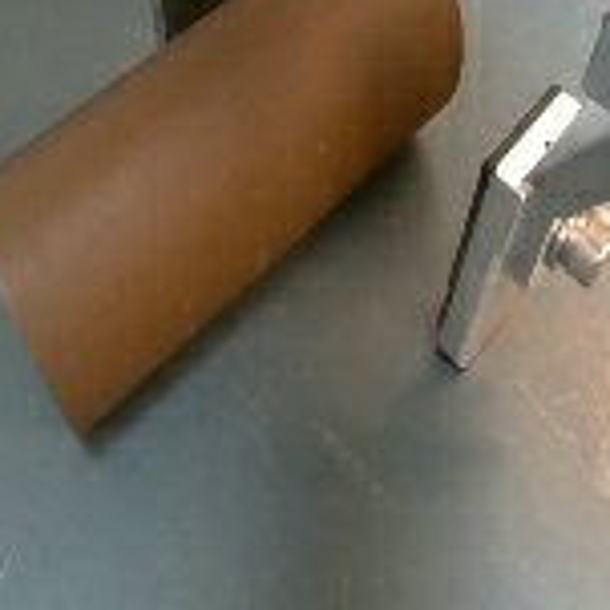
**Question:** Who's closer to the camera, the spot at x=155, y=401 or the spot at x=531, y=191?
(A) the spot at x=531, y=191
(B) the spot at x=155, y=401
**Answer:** A

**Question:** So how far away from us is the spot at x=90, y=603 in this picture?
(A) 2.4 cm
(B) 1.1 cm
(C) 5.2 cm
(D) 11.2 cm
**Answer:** D

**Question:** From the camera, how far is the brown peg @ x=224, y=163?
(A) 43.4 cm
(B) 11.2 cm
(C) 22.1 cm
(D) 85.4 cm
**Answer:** B

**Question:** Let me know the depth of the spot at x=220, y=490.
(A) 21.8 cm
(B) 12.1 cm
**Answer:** B

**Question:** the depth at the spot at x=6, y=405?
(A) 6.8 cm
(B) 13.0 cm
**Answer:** B

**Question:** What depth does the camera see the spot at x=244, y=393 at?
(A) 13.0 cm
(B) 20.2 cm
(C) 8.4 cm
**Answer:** A

